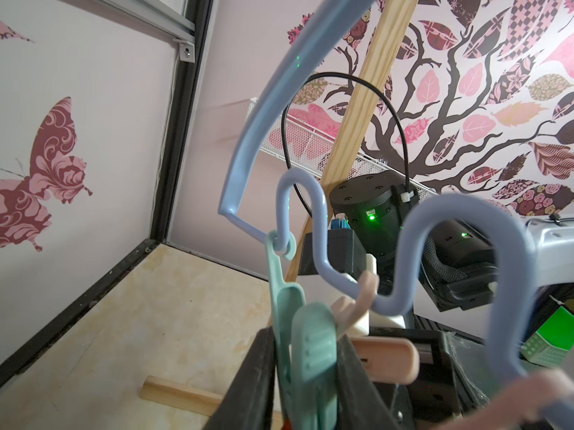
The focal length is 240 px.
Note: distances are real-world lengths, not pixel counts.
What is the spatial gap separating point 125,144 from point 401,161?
559 millimetres

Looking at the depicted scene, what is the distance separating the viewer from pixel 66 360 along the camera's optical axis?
344 millimetres

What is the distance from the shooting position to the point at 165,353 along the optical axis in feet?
1.29

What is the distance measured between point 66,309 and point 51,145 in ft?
0.84

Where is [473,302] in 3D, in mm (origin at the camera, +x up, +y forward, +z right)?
(-71, 202, 161)

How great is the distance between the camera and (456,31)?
0.44m

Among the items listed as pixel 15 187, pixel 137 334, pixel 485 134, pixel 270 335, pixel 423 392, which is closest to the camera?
pixel 270 335

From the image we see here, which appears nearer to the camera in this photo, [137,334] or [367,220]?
[367,220]

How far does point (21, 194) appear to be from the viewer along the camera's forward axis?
0.29m

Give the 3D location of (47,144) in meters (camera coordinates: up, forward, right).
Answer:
(0.079, 0.297, -0.283)

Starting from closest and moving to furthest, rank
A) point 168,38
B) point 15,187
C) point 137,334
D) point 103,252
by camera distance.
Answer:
1. point 15,187
2. point 137,334
3. point 168,38
4. point 103,252

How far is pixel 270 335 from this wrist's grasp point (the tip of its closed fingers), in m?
0.01

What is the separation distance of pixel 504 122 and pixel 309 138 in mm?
423

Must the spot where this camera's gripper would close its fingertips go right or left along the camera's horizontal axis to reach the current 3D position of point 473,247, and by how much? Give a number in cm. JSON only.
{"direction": "right", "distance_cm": 15.6}

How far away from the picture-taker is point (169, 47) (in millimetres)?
446

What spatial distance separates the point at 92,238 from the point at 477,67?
78.2cm

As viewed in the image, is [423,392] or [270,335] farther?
[423,392]

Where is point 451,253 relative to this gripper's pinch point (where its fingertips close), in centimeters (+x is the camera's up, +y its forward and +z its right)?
(1.5, 11.2, 14.2)

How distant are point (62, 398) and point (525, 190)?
35.94 inches

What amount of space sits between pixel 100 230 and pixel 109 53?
270 mm

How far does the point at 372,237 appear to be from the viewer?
0.684 ft

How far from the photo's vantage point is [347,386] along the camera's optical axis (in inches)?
2.56

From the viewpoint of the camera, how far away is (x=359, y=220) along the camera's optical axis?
20.4 cm

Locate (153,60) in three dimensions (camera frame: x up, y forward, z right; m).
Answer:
(0.250, 0.417, -0.230)

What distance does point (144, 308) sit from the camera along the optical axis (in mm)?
441

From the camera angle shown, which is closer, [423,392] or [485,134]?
[423,392]

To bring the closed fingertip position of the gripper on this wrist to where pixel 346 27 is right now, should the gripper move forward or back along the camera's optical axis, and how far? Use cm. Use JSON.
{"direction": "back", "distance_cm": 3.0}
